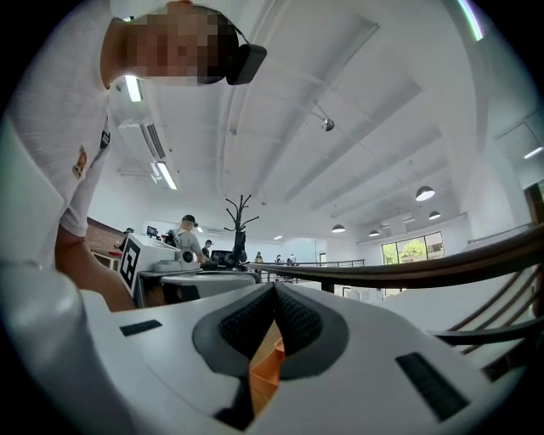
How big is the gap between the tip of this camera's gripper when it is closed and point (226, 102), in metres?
3.095

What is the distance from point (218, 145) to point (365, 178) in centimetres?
507.8

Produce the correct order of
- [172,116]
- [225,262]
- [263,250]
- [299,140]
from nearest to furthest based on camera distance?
[225,262]
[172,116]
[299,140]
[263,250]

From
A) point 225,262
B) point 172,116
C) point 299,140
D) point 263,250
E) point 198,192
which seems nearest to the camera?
point 225,262

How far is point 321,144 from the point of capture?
3.257 meters

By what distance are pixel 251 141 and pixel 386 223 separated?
315.51 inches

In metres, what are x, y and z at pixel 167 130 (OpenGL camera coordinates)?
(-2.648, 2.213, -2.288)

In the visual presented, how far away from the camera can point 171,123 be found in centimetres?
215.9

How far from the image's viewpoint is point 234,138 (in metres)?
2.750

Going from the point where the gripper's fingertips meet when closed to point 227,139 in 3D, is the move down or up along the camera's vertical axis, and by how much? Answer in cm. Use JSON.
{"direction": "up", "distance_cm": 194.3}

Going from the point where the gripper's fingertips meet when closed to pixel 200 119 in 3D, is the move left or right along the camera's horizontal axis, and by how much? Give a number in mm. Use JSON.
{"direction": "left", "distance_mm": 1668}

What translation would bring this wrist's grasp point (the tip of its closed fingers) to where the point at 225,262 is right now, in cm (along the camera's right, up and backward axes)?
(-57.0, -46.8, -134.0)

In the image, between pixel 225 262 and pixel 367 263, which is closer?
pixel 225 262

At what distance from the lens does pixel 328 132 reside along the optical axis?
2.883 meters

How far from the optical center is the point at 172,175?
354.2 cm

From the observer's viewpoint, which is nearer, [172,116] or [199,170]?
[172,116]

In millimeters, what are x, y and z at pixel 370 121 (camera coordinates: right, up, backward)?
(2403, 2442, -2293)

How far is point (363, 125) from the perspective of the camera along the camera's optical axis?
8.063 ft

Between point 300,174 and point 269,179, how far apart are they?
1202 mm

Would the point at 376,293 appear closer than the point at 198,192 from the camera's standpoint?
No

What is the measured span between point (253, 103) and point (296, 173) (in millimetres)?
2785

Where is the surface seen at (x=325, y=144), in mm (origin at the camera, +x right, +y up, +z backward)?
(1479, 2136, -3271)

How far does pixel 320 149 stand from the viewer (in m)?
3.459

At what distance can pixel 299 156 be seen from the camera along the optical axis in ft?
12.379

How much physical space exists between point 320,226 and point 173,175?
689.3 cm

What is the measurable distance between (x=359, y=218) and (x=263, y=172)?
6.271m

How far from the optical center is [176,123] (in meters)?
2.195
